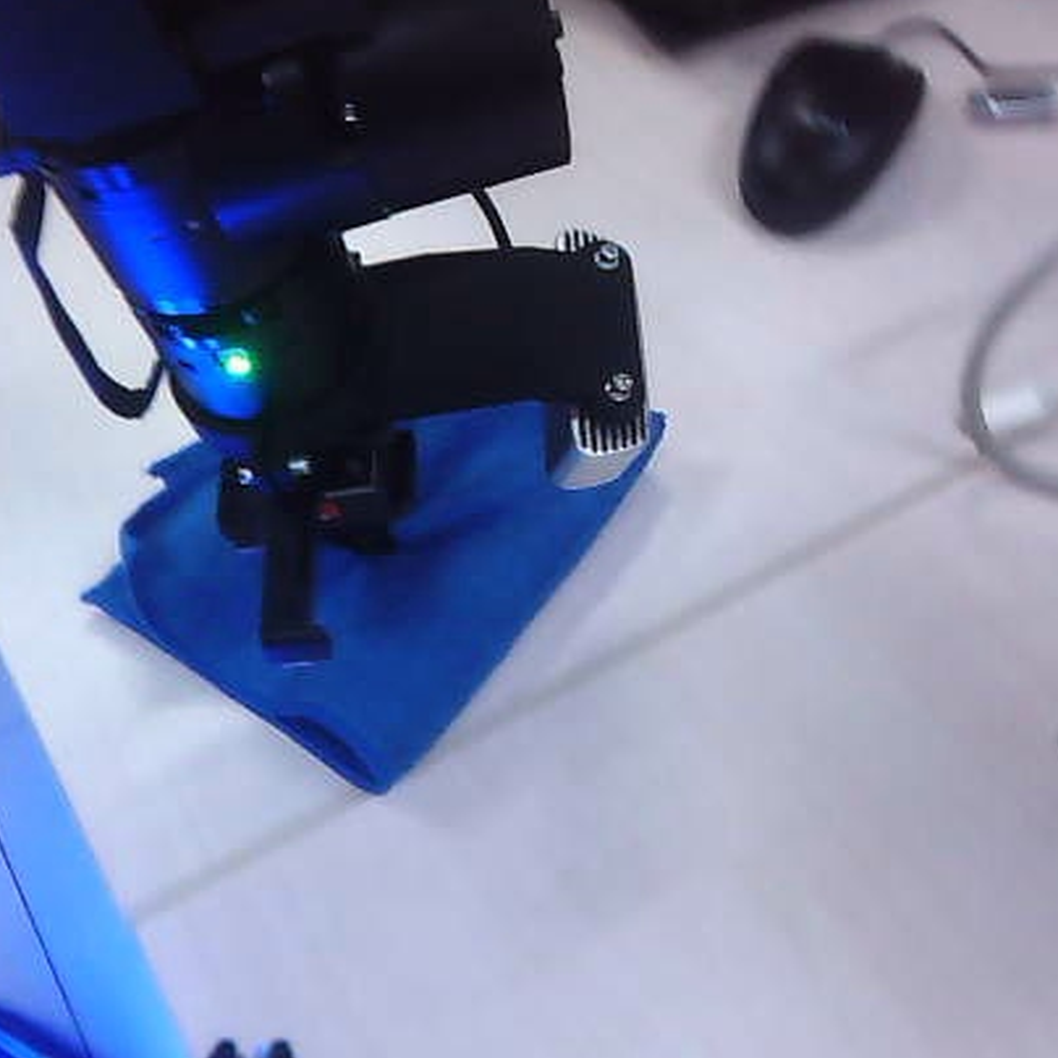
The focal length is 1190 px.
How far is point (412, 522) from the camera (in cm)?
42.0
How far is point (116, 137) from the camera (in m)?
0.23
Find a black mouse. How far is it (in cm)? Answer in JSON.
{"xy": [834, 127], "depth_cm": 47.1}
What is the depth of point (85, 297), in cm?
49.0
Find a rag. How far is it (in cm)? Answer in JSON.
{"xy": [425, 624], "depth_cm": 40.3}
